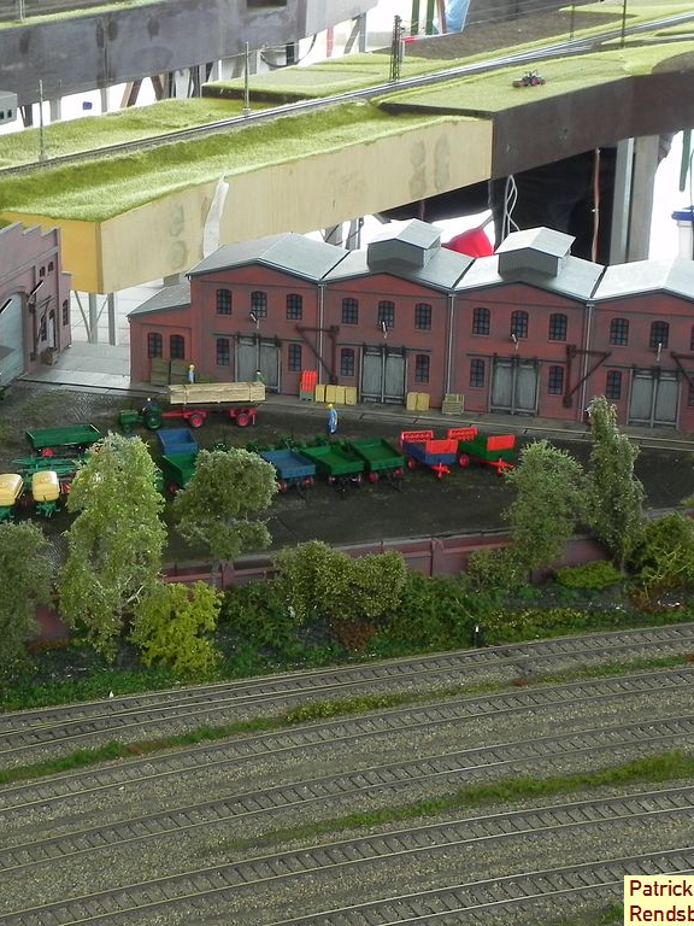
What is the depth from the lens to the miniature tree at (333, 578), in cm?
115.9
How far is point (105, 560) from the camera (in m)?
1.079
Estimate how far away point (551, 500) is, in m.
1.170
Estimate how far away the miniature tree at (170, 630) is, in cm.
109.9
